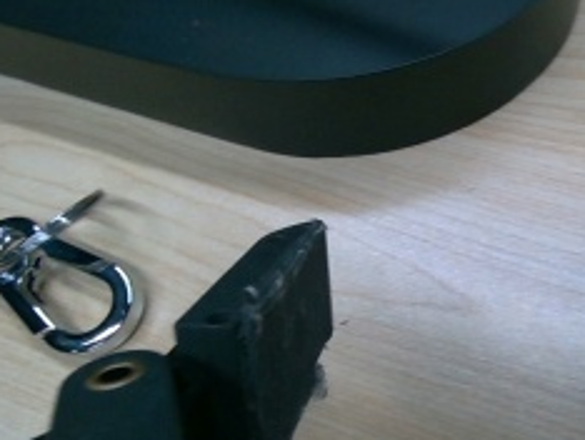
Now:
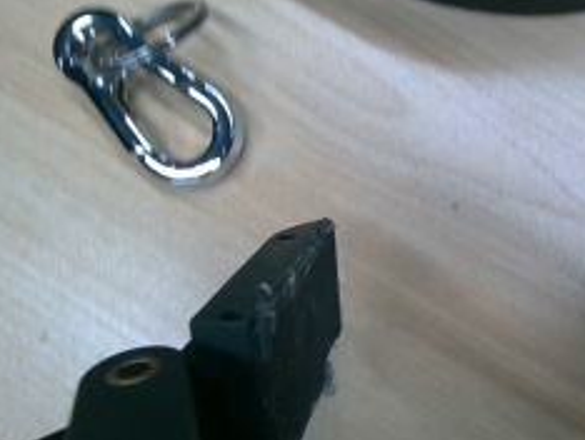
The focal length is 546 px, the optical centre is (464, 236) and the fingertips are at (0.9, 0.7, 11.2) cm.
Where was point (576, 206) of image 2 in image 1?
[456, 298]
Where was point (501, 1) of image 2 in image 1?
[368, 143]
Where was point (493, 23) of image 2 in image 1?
[361, 162]
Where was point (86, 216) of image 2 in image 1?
out of view
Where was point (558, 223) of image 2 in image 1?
[442, 317]
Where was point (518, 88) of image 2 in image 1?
[390, 209]
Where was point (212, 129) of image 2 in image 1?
[112, 297]
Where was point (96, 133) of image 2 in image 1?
[8, 326]
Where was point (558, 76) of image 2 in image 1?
[424, 191]
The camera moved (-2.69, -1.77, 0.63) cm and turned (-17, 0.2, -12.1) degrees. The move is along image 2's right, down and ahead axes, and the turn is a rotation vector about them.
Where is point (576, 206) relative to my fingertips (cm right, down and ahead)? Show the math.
Same point in image 1: (456, 298)
Lens distortion: small
Corrected for the turn = (456, 298) rotated by (17, -0.2, 12.1) degrees = (458, 132)
Shift in x = 458 - 576 = -118 px
Pixels from centre = 458 - 464 = -6 px
Depth = (focal length × move right - pixels from centre × move ahead) / shift = (546 × (-2.69) - (-6) × 0.63) / (-118) = (-1468.74 - (-3.78)) / (-118) = -1464.96 / (-118) = 12.4 cm
Right of the camera = (x - centre x) × depth / focal length = (576 - 464) × 12.4 / 546 = 2.5 cm
Down from the camera = (y - centre y) × depth / focal length = (206 - 236) × 12.4 / 546 = -0.7 cm
From the fingertips = (right, down, depth) - fingertips = (2.5, -0.7, 12.4) - (0.9, 0.7, 11.2) = (1.6, -1.4, 1.2) cm
If I closed now, would that point be between the fingertips? no
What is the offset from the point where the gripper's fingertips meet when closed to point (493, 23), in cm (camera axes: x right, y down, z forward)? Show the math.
Same point in image 1: (361, 162)
Lens distortion: small
Corrected for the turn = (361, 162) rotated by (17, -0.2, 12.1) degrees = (387, -37)
Shift in x = 387 - 493 = -106 px
Pixels from centre = 387 - 464 = -77 px
Depth = (focal length × move right - pixels from centre × move ahead) / shift = (546 × (-2.69) - (-77) × 0.63) / (-106) = (-1468.74 - (-48.51)) / (-106) = -1420.23 / (-106) = 13.4 cm
Right of the camera = (x - centre x) × depth / focal length = (493 - 464) × 13.4 / 546 = 0.7 cm
Down from the camera = (y - centre y) × depth / focal length = (23 - 236) × 13.4 / 546 = -5.2 cm
From the fingertips = (right, down, depth) - fingertips = (0.7, -5.2, 13.4) - (0.9, 0.7, 11.2) = (-0.2, -5.9, 2.2) cm
If I closed now, would that point be between the fingertips? no
